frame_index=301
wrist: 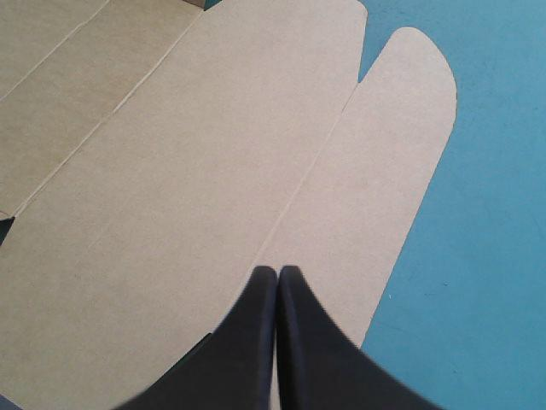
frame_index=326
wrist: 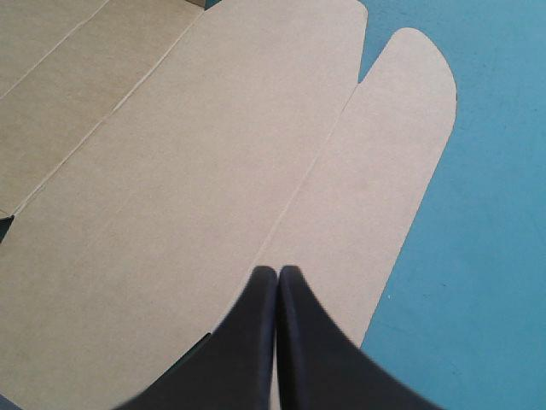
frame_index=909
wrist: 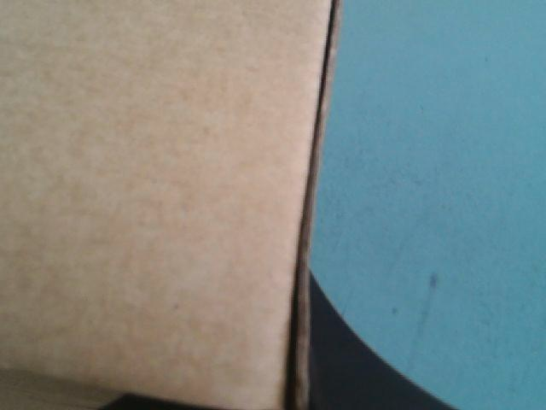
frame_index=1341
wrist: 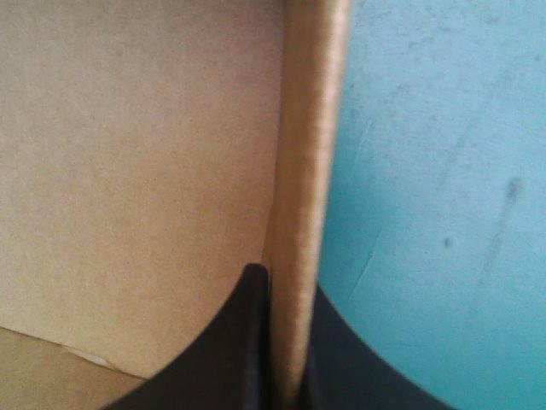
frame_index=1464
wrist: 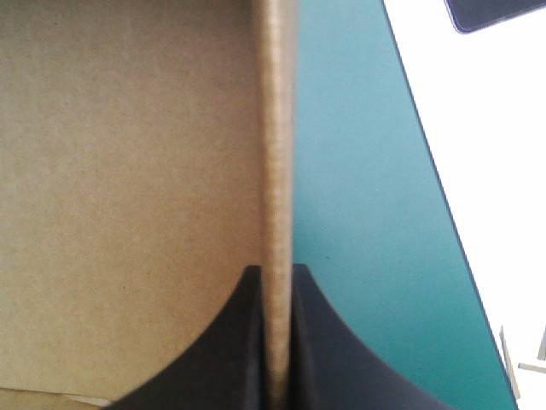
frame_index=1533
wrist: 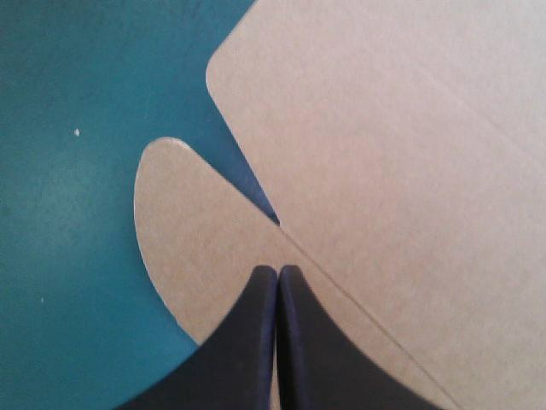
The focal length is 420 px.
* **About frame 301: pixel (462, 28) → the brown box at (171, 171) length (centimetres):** 36
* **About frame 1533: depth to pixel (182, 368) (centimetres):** 7
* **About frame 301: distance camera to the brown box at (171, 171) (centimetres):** 37
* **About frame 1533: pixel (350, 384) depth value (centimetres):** 7
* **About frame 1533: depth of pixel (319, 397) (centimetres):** 6
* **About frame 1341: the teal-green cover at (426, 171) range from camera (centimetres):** 20
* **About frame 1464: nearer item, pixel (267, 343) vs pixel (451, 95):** pixel (267, 343)
